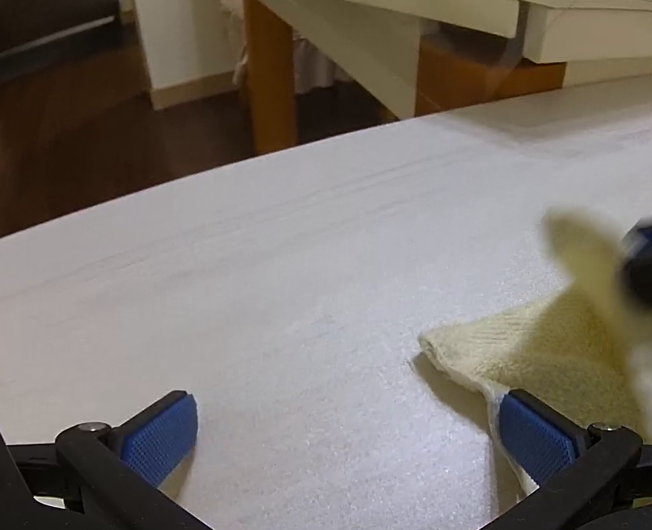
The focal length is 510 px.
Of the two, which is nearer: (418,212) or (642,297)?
(642,297)

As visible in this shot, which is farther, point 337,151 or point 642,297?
point 337,151

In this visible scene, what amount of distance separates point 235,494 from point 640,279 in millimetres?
139

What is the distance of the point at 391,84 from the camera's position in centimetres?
42.0

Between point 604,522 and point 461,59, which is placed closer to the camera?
point 604,522

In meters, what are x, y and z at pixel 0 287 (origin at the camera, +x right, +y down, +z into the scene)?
(-0.156, 0.010, 0.210)

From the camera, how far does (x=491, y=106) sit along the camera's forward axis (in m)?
0.309

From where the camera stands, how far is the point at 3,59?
232.5 cm

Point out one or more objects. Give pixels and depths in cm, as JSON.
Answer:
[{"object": "white bench", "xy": [207, 260], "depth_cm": 21.5}]

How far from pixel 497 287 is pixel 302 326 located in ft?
0.258

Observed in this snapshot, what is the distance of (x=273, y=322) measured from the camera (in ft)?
0.622

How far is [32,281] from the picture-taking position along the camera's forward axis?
0.211 metres

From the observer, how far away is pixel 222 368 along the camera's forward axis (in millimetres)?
175

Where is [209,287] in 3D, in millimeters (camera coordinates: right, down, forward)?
(-47, 9, 204)

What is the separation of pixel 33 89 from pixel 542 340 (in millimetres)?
2521

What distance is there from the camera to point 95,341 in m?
0.185

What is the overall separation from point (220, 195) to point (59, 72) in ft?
8.006

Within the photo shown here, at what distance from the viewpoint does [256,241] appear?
0.731 feet
